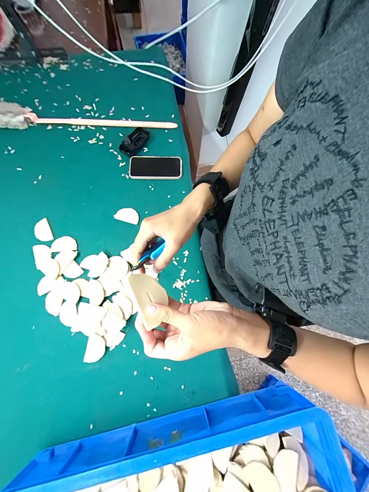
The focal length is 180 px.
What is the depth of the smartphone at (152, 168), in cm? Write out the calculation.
Edges: (129, 167), (182, 168)
True span parallel to the image plane ≈ 16.6 cm
Span in pixels = √((182 − 129)² + (168 − 167)²) = 53 px
Depth = focal length × true span ÷ span in pixels = 180 × 16.6 ÷ 53 = 56.4 cm
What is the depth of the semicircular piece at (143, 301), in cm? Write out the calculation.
Edges: (131, 272), (151, 330)
True span parallel to the image plane ≈ 7.8 cm
Span in pixels = √((151 − 131)² + (330 − 272)²) = 61 px
Depth = focal length × true span ÷ span in pixels = 180 × 7.8 ÷ 61 = 23.0 cm
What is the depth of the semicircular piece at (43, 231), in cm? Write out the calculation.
Edges: (42, 219), (49, 241)
True span parallel to the image plane ≈ 6.9 cm
Span in pixels = √((49 − 42)² + (241 − 219)²) = 23 px
Depth = focal length × true span ÷ span in pixels = 180 × 6.9 ÷ 23 = 54.0 cm
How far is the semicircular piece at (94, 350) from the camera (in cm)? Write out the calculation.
Edges: (96, 333), (89, 363)
True span parallel to the image plane ≈ 7.5 cm
Span in pixels = √((96 − 89)² + (363 − 333)²) = 31 px
Depth = focal length × true span ÷ span in pixels = 180 × 7.5 ÷ 31 = 43.5 cm
